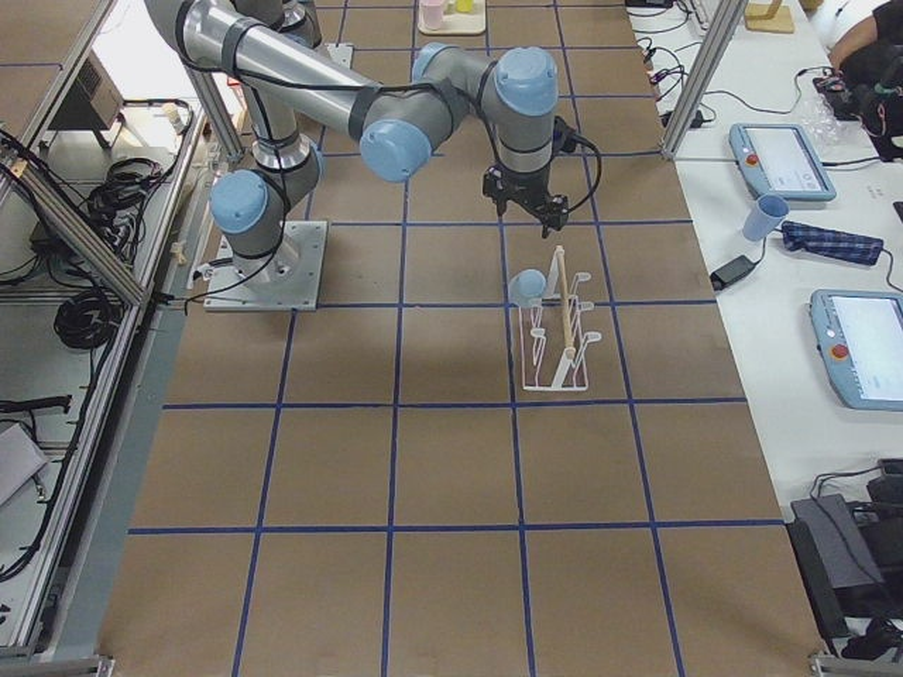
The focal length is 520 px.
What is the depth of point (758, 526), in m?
0.938
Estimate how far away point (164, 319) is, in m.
2.106
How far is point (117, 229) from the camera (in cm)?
209.4
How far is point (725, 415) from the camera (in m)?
1.048
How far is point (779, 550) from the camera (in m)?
0.919
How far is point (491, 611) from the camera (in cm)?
87.8
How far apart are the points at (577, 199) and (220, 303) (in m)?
0.904
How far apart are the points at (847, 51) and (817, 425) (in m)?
1.577
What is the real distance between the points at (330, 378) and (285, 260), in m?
0.293
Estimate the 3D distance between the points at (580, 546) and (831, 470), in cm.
57.2
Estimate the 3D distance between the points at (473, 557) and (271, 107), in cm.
88.3
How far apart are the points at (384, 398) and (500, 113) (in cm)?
61.5
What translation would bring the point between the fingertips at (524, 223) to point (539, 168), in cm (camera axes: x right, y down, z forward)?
-0.3, -4.1, -18.0
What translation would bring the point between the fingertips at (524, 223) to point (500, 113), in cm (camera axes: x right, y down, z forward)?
-6.6, -9.0, -25.1
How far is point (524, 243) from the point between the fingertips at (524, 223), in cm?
35.1
